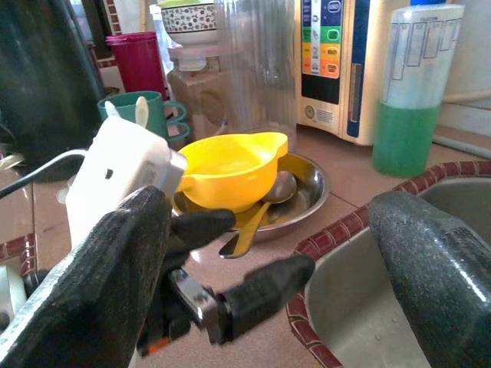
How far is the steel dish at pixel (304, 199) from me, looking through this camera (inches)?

around 13in

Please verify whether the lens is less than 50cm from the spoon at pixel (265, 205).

yep

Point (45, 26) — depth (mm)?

around 367mm

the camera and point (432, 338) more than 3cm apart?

yep

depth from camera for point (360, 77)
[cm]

around 35cm

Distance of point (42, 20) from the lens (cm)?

around 36cm

